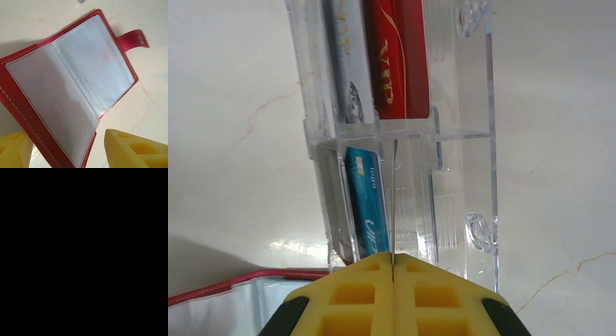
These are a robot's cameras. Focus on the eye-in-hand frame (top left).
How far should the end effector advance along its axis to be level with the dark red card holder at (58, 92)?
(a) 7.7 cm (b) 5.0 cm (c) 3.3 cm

c

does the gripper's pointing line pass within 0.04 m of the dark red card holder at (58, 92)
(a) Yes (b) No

a

